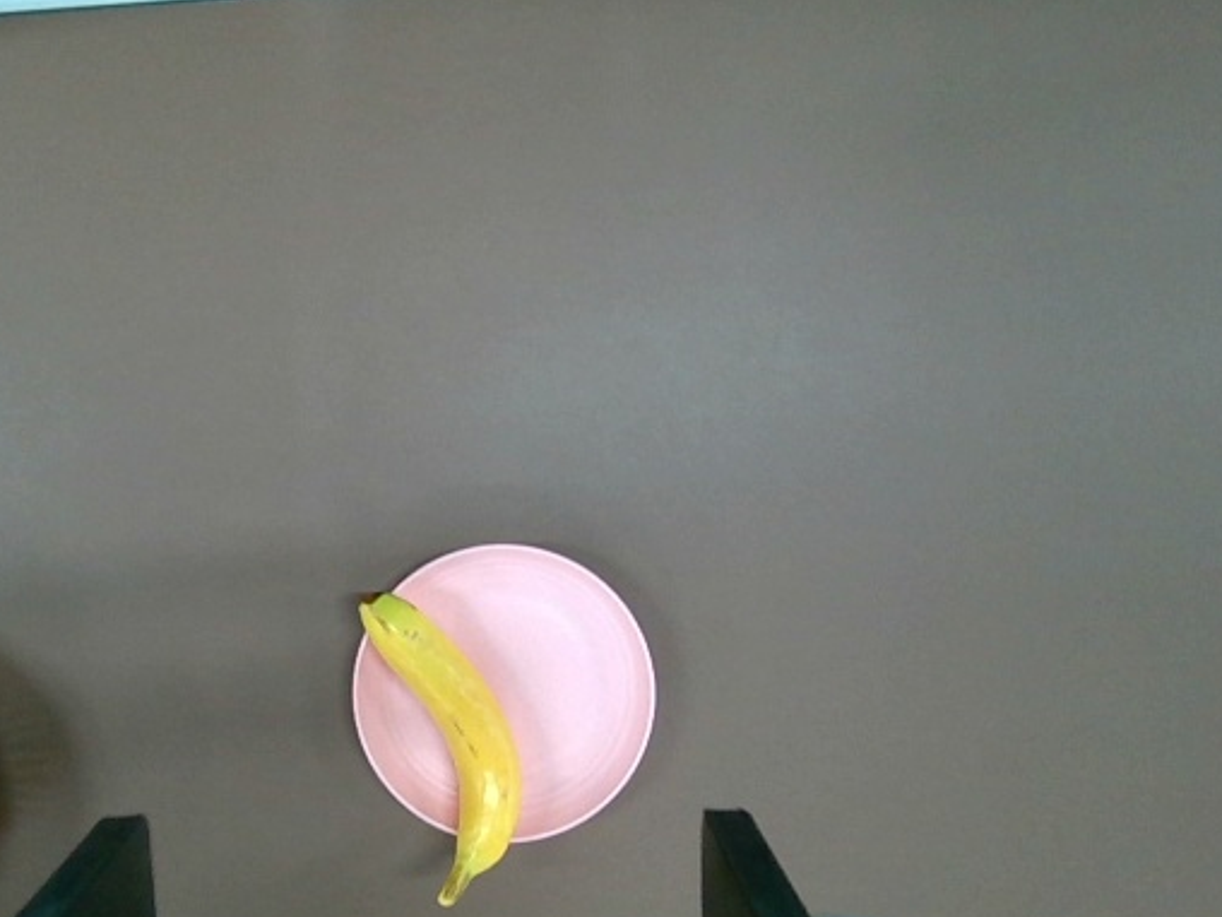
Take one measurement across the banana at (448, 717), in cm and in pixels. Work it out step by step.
Actual span ≈ 16.7 cm
Edge pixels: (419, 612), (489, 867)
Apparent span = √((489 − 419)² + (867 − 612)²) = 264 px
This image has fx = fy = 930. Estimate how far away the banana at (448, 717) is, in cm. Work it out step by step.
Depth = focal length × actual span ÷ apparent span = 930 × 16.7 ÷ 264 = 58.8 cm
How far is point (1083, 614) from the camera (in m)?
0.61
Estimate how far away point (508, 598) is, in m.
0.62
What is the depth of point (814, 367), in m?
0.61
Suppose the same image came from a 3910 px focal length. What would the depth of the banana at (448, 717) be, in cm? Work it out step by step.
Depth = focal length × actual span ÷ apparent span = 3910 × 16.7 ÷ 264 = 247.3 cm
